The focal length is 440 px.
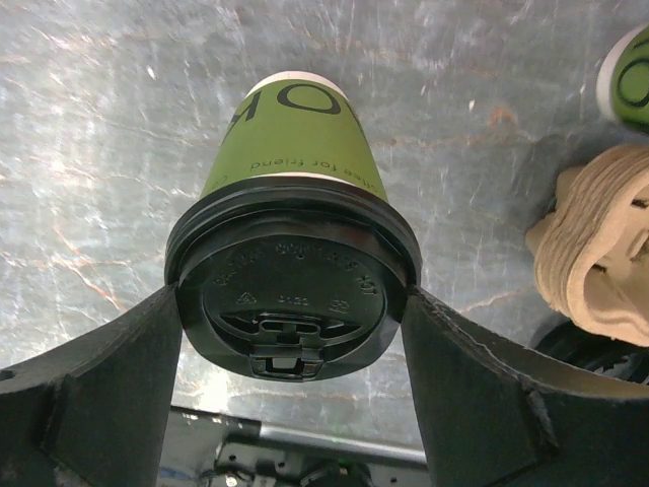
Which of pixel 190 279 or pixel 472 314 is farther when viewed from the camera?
pixel 472 314

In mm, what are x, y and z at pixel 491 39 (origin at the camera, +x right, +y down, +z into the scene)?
(98, -120, 264)

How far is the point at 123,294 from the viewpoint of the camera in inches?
11.12

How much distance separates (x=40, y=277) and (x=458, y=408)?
27.2 centimetres

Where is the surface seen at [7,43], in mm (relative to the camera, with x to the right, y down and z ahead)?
(-168, -106, 220)

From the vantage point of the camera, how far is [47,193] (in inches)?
9.87

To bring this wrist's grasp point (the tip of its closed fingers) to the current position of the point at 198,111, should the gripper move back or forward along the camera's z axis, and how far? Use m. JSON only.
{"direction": "forward", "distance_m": 0.100}

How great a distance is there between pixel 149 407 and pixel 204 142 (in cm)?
18.2

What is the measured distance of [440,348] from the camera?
0.109m

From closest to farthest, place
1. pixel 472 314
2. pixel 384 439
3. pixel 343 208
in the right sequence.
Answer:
pixel 343 208, pixel 472 314, pixel 384 439

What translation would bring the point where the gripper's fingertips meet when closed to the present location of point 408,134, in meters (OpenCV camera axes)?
(0.063, -0.085, 0.127)

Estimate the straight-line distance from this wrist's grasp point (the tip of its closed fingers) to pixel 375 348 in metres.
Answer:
0.034

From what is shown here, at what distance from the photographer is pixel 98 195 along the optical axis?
0.841 feet

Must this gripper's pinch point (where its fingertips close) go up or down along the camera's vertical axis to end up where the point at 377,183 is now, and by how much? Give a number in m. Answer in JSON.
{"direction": "up", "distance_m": 0.038}

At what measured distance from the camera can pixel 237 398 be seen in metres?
0.328

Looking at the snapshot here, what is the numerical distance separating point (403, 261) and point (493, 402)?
5.9cm

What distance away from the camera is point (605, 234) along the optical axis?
236 mm

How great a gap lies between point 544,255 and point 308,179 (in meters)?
0.195

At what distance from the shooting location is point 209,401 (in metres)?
0.325

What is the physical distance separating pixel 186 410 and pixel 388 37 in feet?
0.958

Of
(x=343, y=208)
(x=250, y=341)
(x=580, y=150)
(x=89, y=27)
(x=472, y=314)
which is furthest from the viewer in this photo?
(x=472, y=314)

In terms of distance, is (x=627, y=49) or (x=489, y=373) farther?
(x=627, y=49)

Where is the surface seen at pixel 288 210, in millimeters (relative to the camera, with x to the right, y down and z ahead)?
(-10, -9, 123)

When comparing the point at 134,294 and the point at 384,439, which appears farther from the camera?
the point at 384,439

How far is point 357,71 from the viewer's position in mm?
257

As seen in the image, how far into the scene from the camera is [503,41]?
26.5 centimetres

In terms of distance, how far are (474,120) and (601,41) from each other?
0.088m
